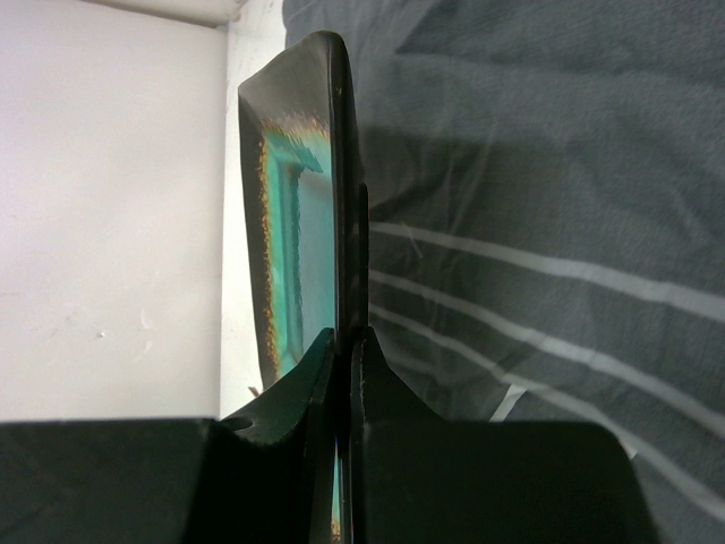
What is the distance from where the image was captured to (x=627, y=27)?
0.445ft

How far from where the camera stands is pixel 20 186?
1.953 feet

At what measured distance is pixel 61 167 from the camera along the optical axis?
2.004ft

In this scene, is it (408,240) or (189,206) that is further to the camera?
(189,206)

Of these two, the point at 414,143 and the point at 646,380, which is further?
the point at 414,143

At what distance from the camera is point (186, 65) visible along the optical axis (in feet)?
2.130

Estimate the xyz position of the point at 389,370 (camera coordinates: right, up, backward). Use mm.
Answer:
(6, -21, -102)

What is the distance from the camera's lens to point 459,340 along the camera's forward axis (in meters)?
0.219

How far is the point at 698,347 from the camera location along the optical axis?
12.4 centimetres

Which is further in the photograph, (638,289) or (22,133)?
(22,133)

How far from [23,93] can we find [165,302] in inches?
13.27

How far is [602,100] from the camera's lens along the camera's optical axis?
145 millimetres

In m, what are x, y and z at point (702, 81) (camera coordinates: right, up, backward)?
(0.091, 0.052, -0.120)

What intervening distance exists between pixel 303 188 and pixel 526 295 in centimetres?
10.7

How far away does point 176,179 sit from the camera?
0.681 m

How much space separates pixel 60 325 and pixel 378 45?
0.648m

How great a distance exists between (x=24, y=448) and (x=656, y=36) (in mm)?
167

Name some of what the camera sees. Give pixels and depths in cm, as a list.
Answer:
- plate [297, 193]: 21.5 cm
